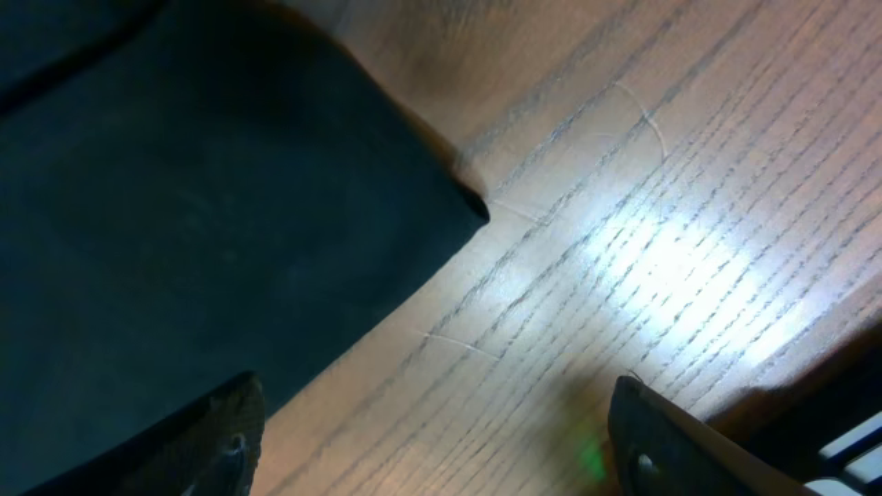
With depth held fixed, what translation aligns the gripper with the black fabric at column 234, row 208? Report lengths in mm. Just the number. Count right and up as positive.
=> (-75, +15)
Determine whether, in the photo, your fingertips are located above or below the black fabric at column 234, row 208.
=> below
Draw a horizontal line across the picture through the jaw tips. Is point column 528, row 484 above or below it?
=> below
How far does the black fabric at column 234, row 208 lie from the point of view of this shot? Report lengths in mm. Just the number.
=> 165
